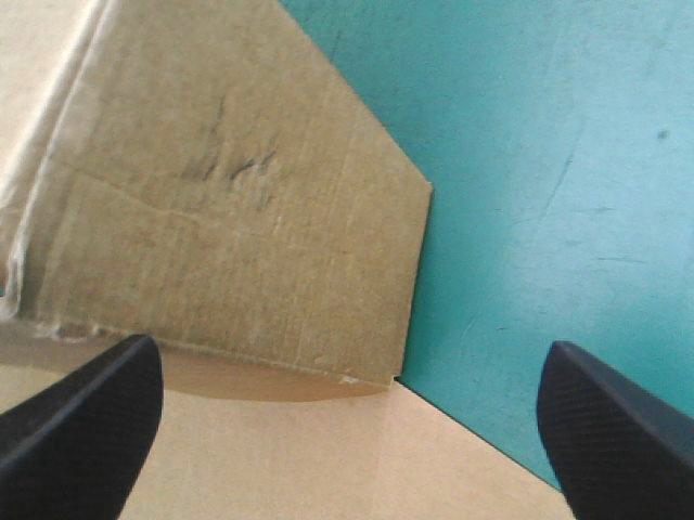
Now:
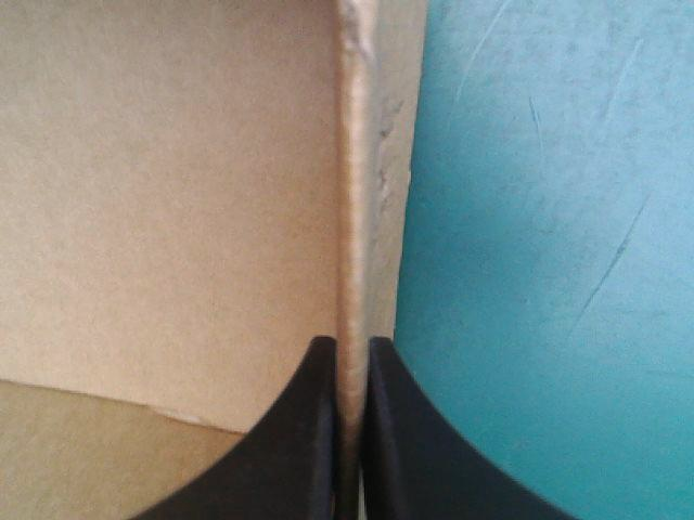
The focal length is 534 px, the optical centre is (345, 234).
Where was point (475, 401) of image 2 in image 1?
[461, 292]
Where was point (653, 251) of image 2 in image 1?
[591, 161]
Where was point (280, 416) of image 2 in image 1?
on the gripper
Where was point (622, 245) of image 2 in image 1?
[567, 158]
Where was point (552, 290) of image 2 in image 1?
[517, 198]
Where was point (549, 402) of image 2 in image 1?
[518, 289]
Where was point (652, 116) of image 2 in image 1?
[581, 66]
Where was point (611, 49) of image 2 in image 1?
[550, 27]
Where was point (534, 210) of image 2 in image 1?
[502, 140]
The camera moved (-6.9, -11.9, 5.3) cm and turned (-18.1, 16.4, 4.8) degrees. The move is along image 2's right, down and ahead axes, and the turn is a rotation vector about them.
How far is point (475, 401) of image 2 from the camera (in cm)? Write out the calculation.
In image 1: (461, 292)
Lens distortion: small
With the camera's turn undone = (461, 292) rotated by (18.1, -16.4, -4.8) degrees = (303, 118)
Shift in y = 118 − 401 = -283 px
Pixels from centre = 118 − 234 = -116 px
Depth = (focal length × move down − pixels from centre × move ahead) ÷ shift = (534 × (-11.9) − (-116) × 5.3) ÷ (-283) = (-6354.6 − (-614.8)) ÷ (-283) = -5739.8 ÷ (-283) = 20.3 cm
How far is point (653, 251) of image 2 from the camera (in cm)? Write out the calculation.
In image 1: (591, 161)
Lens distortion: small
With the camera's turn undone = (591, 161) rotated by (18.1, -16.4, -4.8) degrees = (423, -26)
Shift in y = -26 − 251 = -277 px
Pixels from centre = -26 − 234 = -260 px
Depth = (focal length × move down − pixels from centre × move ahead) ÷ shift = (534 × (-11.9) − (-260) × 5.3) ÷ (-277) = (-6354.6 − (-1378)) ÷ (-277) = -4976.6 ÷ (-277) = 18.0 cm
